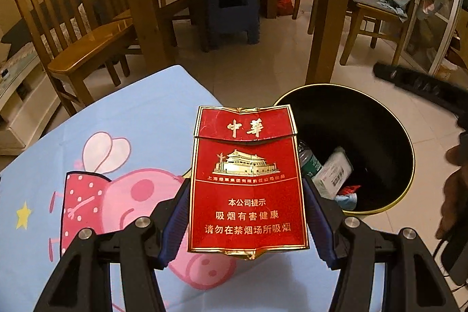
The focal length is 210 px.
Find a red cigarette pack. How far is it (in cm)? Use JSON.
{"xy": [246, 178], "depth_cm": 11.4}
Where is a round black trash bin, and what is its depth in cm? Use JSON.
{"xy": [391, 130], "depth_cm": 29.8}
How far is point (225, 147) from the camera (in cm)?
12.5
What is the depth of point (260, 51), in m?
1.311
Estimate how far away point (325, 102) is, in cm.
35.8
